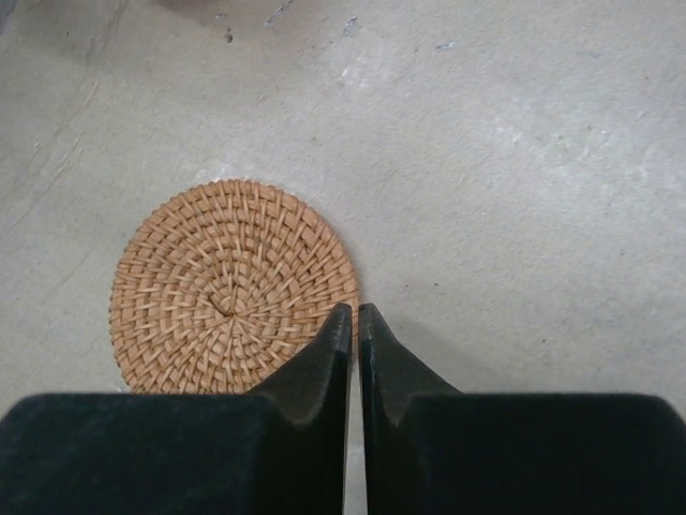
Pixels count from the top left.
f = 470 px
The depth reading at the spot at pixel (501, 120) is 17 cm.
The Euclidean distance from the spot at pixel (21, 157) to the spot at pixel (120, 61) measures 6 cm.
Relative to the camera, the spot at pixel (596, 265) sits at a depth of 16 cm.
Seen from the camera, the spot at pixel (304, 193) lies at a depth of 18 cm.
